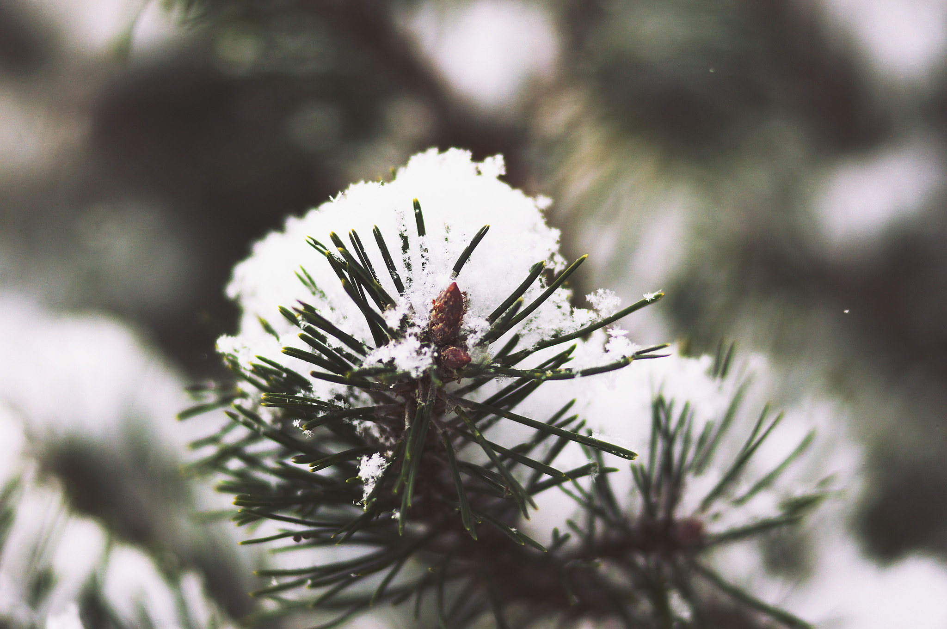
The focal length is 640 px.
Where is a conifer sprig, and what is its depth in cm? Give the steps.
Position in the image: (437, 474)
Endpoints: (186, 412), (801, 625)
Size in pixels = √((801 - 186)² + (625 - 412)²) = 651 px
Actual size ≈ 14.5 cm
Depth = focal length · actual size / size in pixels = 640 · 14.5 / 651 = 14.3 cm
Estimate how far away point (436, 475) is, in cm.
14.2
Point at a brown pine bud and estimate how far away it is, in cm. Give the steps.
Position in the image: (446, 315)
Endpoints: (439, 344), (455, 282)
Size in pixels = √((455 - 439)² + (344 - 282)²) = 64 px
Actual size ≈ 1.2 cm
Depth = focal length · actual size / size in pixels = 640 · 1.2 / 64 = 12.0 cm
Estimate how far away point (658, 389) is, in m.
0.161
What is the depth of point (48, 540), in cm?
20.9
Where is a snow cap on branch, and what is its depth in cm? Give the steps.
Position in the image: (417, 268)
Endpoints: (229, 296), (556, 231)
Size in pixels = √((556 - 229)² + (296 - 231)²) = 333 px
Actual size ≈ 6.8 cm
Depth = focal length · actual size / size in pixels = 640 · 6.8 / 333 = 13.1 cm
